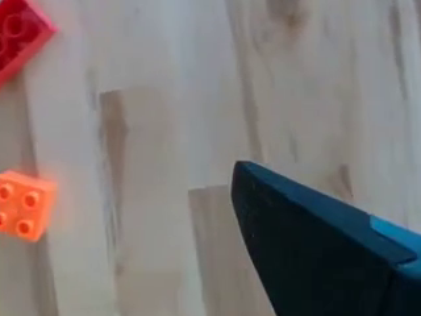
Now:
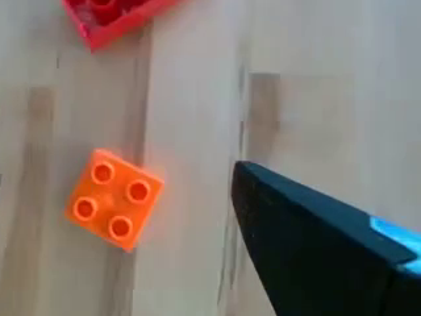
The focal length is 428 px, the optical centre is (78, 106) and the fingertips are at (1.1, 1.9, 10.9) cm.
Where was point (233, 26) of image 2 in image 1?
[80, 61]
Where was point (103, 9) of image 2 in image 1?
out of view
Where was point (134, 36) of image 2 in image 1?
[11, 83]
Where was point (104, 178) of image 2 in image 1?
[6, 196]
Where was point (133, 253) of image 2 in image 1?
[43, 240]
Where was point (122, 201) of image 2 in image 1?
[21, 209]
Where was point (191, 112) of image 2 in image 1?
[63, 131]
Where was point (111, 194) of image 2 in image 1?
[13, 206]
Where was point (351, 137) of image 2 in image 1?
[176, 128]
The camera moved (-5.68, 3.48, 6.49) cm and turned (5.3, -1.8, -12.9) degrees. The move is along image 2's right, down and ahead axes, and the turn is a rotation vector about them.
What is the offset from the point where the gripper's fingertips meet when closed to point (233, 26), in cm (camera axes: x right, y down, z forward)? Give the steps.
Same point in image 1: (80, 61)
Lens distortion: small
Corrected for the turn = (80, 61) rotated by (-5.3, 1.8, 12.9) degrees = (99, 103)
Parallax in x = 99 − 233 = -134 px
Pixels from centre = 99 − 78 = 21 px
Depth = (focal length × move right − pixels from centre × move ahead) / parallax = (428 × (-5.68) − 21 × 6.49) / (-134) = (-2431.04 − 136.29) / (-134) = -2567.33 / (-134) = 19.2 cm
Right of the camera = (x − centre x) × depth / focal length = (233 − 78) × 19.2 / 428 = 7.0 cm
Down from the camera = (y − centre y) × depth / focal length = (26 − 106) × 19.2 / 428 = -3.6 cm
Offset = (right, down, depth) − fingertips = (7.0, -3.6, 19.2) − (1.1, 1.9, 10.9) = (5.9, -5.5, 8.3) cm
Between the fingers? no
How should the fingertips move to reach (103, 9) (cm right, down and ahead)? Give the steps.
Same point in image 1: out of view, so can't triangulate
Depth by eye ≈ 18.3 cm
Right of the camera = (x − centre x) × depth / focal length = (103 − 78) × 18.3 / 428 = 1.1 cm
Down from the camera = (y − centre y) × depth / focal length = (9 − 106) × 18.3 / 428 = -4.1 cm
Offset = (right, down, depth) − fingertips = (1.1, -4.1, 18.3) − (1.1, 1.9, 10.9) = (0.0, -6.0, 7.4) cm
Between the fingers? no
